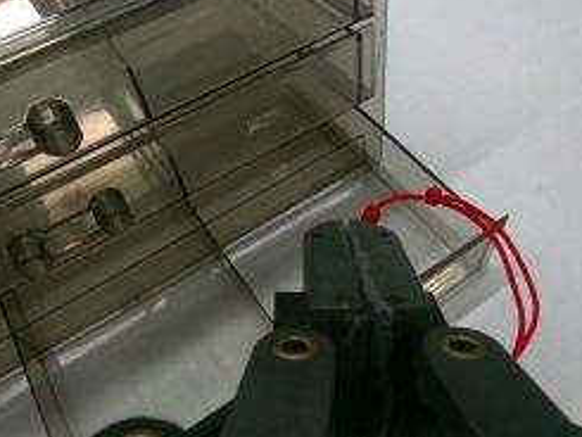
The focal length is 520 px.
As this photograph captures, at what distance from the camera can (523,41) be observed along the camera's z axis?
0.269m

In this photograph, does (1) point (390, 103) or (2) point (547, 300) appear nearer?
(2) point (547, 300)

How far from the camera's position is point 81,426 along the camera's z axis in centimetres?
16.8

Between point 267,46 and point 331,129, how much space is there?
6.5cm

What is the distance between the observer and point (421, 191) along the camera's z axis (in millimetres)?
198

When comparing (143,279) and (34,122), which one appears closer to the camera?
(34,122)

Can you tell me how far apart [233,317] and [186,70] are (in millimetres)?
88

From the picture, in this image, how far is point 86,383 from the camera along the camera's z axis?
177 mm

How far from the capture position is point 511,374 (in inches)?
2.38

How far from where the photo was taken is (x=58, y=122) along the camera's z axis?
12.4 cm

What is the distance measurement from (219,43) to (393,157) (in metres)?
0.081

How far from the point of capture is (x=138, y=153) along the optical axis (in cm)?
15.2

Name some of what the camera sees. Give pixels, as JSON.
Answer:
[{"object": "thin red cord", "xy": [514, 283]}]

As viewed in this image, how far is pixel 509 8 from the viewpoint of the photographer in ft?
0.947

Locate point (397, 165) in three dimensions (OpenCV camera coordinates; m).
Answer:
(0.041, -0.020, 0.196)

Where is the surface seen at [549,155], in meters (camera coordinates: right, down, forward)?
(0.111, -0.027, 0.218)

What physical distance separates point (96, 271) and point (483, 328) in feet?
0.472

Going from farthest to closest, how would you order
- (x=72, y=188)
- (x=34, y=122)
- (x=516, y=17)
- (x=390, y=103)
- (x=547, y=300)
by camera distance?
(x=516, y=17) > (x=390, y=103) > (x=547, y=300) > (x=72, y=188) > (x=34, y=122)
